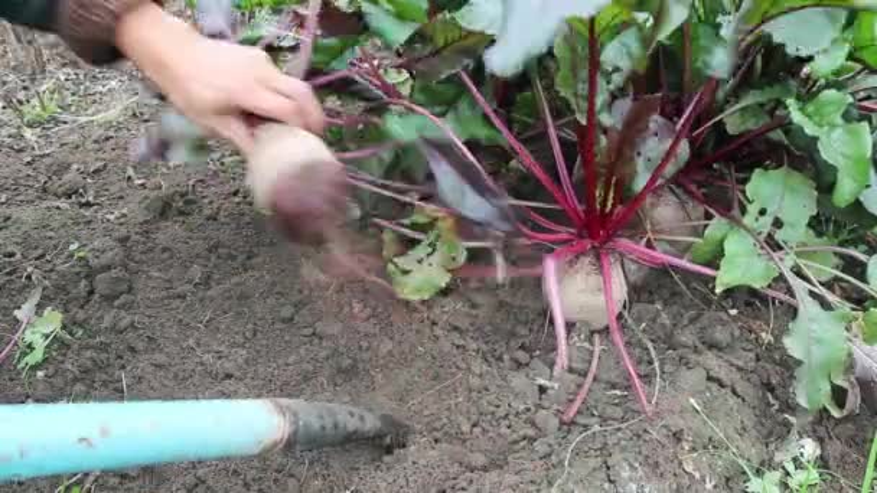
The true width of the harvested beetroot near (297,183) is 6 cm.
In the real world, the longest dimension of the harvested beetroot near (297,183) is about 9 cm.
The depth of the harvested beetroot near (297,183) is 99 cm.
